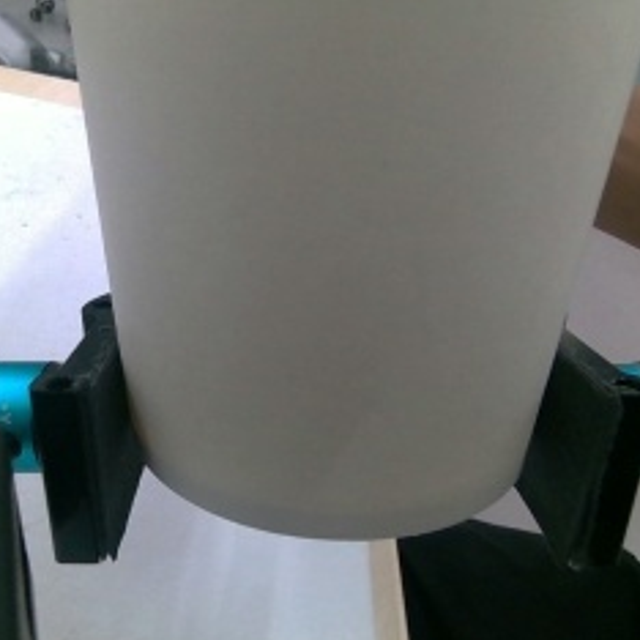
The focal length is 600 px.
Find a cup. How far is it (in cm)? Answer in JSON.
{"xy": [340, 244], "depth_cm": 5.8}
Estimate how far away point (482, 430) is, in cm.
7.1
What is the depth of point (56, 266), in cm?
32.5
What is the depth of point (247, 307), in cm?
6.2
